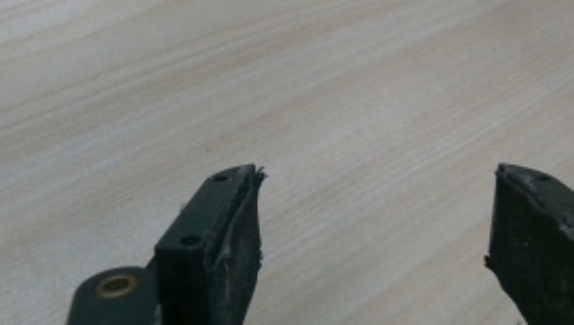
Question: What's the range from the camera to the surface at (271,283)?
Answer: Around 0.153 metres.

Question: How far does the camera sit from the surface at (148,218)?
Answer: Maybe 0.157 metres.

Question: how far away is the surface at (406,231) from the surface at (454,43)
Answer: I'd say 0.098 metres.

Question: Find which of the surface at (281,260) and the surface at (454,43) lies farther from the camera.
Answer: I'd go with the surface at (454,43).

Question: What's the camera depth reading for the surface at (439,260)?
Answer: 0.163 metres.

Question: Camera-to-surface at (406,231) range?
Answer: Estimated at 0.166 metres.

